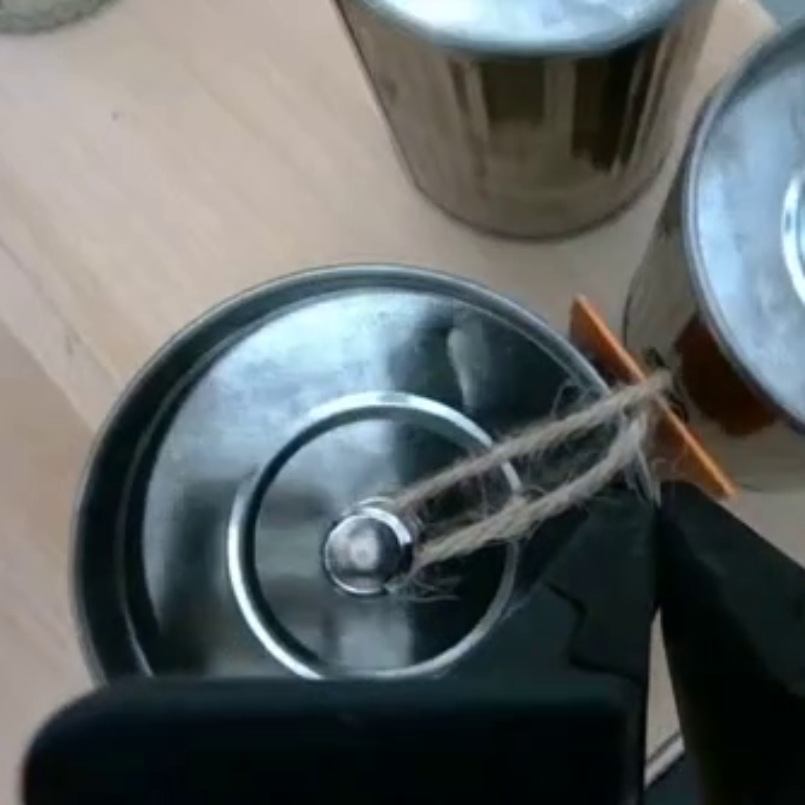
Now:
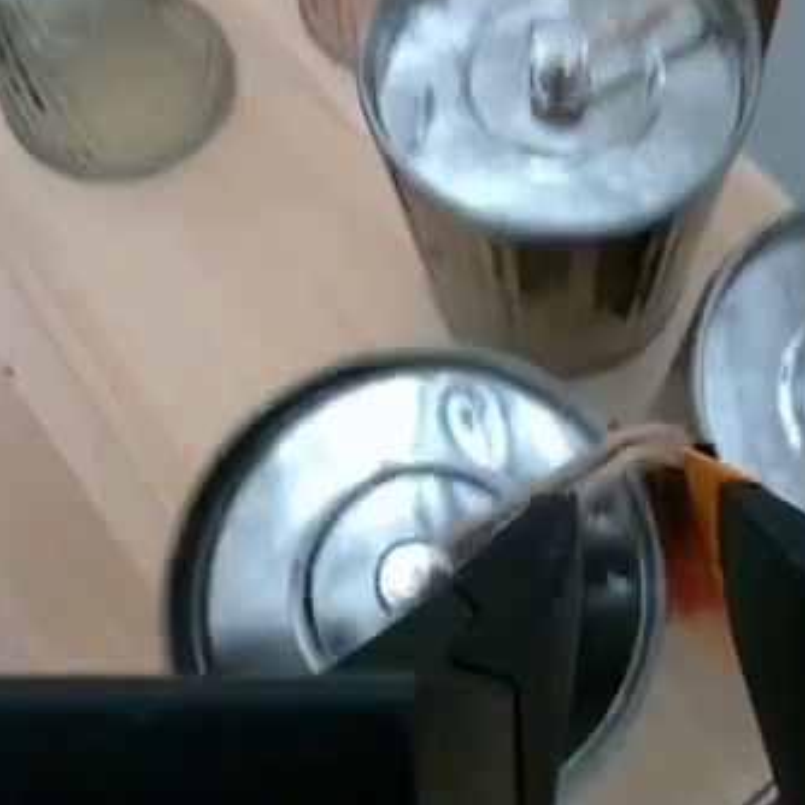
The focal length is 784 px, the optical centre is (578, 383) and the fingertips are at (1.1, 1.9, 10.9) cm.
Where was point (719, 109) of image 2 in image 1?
out of view
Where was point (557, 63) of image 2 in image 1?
out of view
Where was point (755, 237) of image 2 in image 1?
[752, 57]
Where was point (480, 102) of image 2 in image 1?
out of view
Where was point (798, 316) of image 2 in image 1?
[804, 147]
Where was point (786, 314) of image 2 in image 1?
[790, 144]
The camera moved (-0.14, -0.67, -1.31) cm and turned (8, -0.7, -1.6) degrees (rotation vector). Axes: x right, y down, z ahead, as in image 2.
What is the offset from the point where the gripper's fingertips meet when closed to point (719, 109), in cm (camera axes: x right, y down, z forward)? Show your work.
In image 1: out of view, so can't triangulate
Depth by eye ≈ 14.8 cm
Right of the camera = (x − centre x) × depth / focal length = (719 − 578) × 14.8 / 784 = 2.7 cm
Down from the camera = (y − centre y) × depth / focal length = (109 − 383) × 14.8 / 784 = -5.2 cm
Offset = (right, down, depth) − fingertips = (2.7, -5.2, 14.8) − (1.1, 1.9, 10.9) = (1.6, -7.1, 3.9) cm
Between the fingers? no
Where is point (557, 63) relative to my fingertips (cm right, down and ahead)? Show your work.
In image 1: out of view, so can't triangulate
Depth by eye ≈ 14.8 cm
Right of the camera = (x − centre x) × depth / focal length = (557 − 578) × 14.8 / 784 = -0.4 cm
Down from the camera = (y − centre y) × depth / focal length = (63 − 383) × 14.8 / 784 = -6.0 cm
Offset = (right, down, depth) − fingertips = (-0.4, -6.0, 14.8) − (1.1, 1.9, 10.9) = (-1.5, -7.9, 3.9) cm
Between the fingers? no
